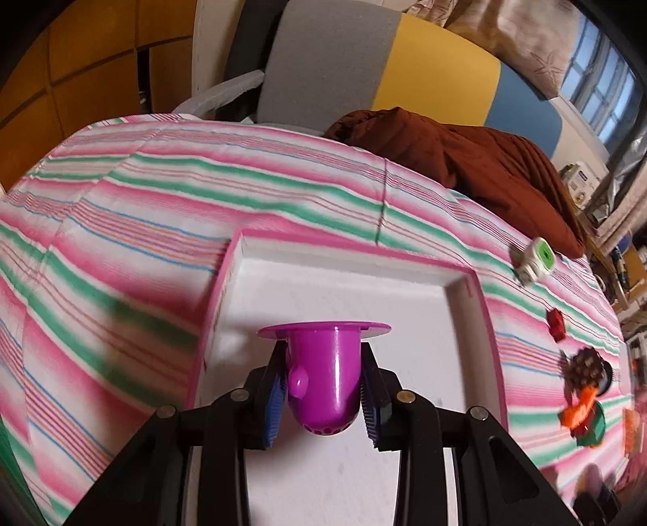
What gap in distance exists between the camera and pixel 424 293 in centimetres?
19.0

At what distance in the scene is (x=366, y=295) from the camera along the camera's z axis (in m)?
0.179

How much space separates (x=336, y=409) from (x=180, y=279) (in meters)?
0.142

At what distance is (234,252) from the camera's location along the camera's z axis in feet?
0.504

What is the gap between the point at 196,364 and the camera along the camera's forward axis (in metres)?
0.112

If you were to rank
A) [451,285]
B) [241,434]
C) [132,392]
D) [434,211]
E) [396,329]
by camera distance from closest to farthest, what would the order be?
1. [241,434]
2. [132,392]
3. [396,329]
4. [451,285]
5. [434,211]

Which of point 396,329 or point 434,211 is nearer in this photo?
point 396,329

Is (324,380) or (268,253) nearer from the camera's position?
(324,380)

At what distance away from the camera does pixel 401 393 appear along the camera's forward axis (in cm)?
7.6

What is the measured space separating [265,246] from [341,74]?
0.760 m

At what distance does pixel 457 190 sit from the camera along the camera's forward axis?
336 mm

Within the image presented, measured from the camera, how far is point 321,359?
8.8 cm

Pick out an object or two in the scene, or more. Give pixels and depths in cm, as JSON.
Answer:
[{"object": "magenta flanged cup", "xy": [324, 372], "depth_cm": 8.8}, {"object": "striped bed cover", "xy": [121, 226], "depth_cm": 17.6}, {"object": "white tray", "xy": [323, 283], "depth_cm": 17.8}]

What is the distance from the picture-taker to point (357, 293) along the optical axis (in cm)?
17.9

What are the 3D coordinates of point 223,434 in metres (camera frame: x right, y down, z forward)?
(-0.027, 0.042, 0.056)

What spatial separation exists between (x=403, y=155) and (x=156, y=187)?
324 millimetres

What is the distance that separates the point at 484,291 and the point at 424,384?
13.7 cm

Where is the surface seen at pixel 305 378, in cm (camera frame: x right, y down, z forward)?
(-0.6, 3.5, 8.8)
